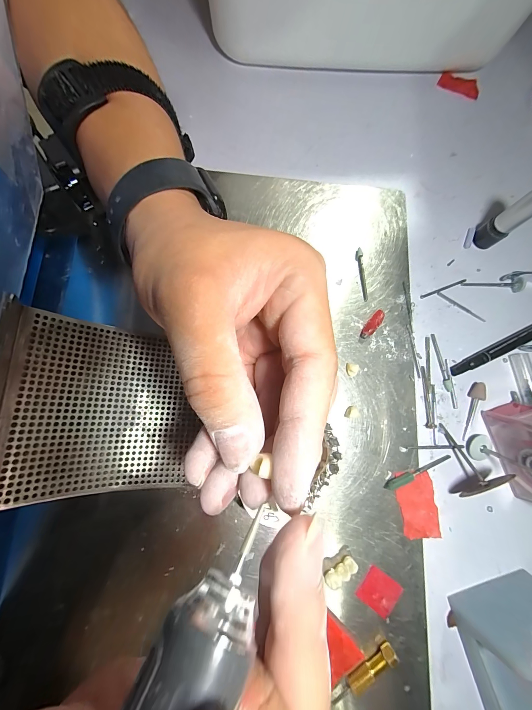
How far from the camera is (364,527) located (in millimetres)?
186

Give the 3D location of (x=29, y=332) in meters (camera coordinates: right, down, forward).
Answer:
(-0.123, -0.012, 0.140)

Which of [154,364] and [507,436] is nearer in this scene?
[154,364]

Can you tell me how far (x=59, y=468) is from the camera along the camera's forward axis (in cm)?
14.6

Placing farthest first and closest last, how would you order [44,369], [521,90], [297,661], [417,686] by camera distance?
[521,90], [417,686], [44,369], [297,661]

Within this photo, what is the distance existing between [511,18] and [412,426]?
35.2 centimetres

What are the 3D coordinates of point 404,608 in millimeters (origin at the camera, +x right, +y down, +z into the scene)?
(91, 167, 178)

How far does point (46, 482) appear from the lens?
0.141 meters

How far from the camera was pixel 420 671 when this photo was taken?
171 millimetres

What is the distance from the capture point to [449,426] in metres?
0.203

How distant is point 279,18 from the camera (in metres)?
0.227

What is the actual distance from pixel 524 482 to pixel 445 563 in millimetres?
79

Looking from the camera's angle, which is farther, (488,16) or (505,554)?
(488,16)

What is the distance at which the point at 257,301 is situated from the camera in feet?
0.349

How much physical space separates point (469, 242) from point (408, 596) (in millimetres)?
275

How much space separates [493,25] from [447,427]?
1.129 feet

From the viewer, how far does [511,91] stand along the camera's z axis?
0.888 feet

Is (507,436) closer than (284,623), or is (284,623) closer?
(284,623)

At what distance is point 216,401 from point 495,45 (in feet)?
1.347

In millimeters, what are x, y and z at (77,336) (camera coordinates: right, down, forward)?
(-110, -11, 158)

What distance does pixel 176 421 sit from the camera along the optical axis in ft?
0.595

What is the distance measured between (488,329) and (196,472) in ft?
0.817

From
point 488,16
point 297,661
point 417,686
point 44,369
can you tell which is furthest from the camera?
point 488,16
